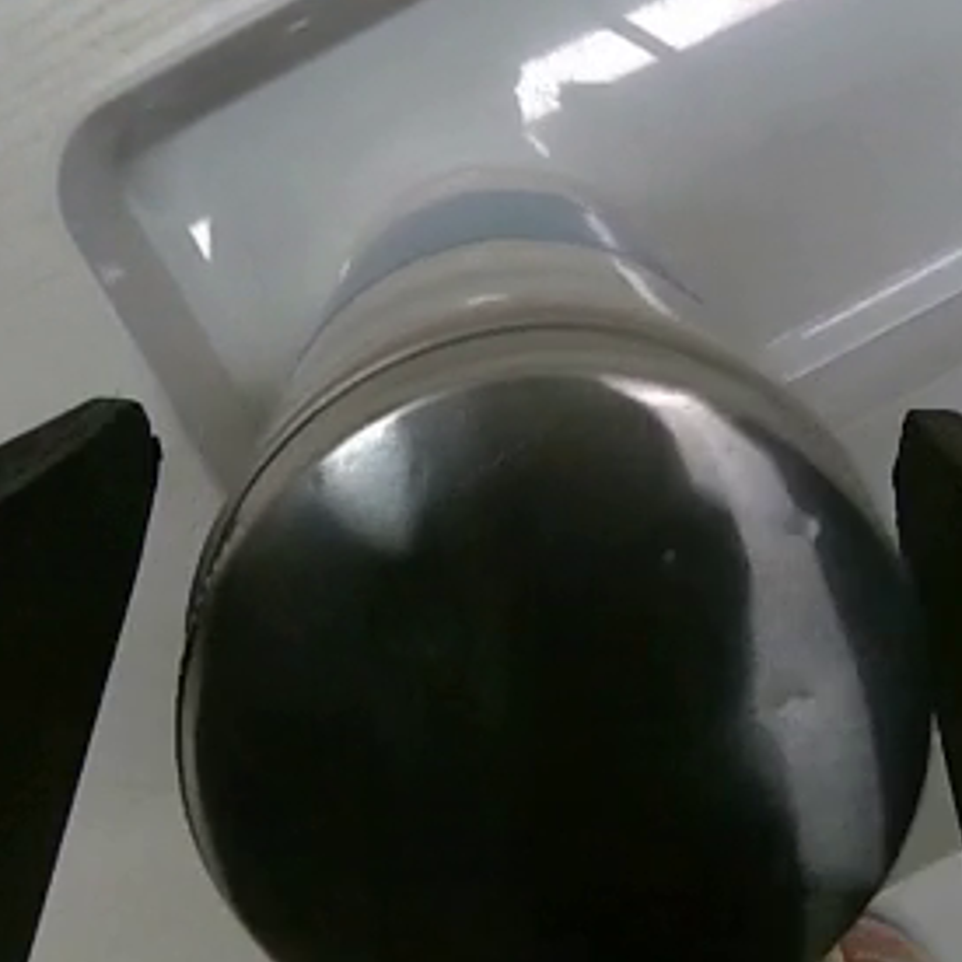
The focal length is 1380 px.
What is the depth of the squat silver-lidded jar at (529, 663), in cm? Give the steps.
Actual size ≈ 5.9 cm
Edges: (258, 935), (793, 401)
Apparent size = √((793 - 258)² + (935 - 401)²) = 756 px
Distance from the camera = focal length · actual size / apparent size = 1380 · 5.9 / 756 = 10.8 cm
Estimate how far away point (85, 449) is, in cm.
13.0
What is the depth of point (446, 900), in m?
0.11
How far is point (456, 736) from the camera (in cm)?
10.4
